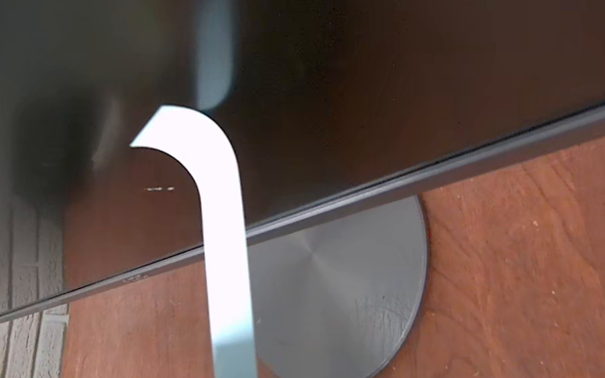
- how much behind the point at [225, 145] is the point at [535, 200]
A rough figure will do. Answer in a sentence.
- From the viewpoint, the point at [535, 200] is farther than the point at [225, 145] by approximately 19 cm.
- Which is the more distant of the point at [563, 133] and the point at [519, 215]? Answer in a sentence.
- Of the two, the point at [563, 133] and the point at [519, 215], the farther is the point at [519, 215].
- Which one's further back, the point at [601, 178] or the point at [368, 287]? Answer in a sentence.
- From the camera's viewpoint, the farther of the point at [601, 178] and the point at [368, 287] is the point at [368, 287].
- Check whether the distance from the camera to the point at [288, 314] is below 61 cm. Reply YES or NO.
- YES
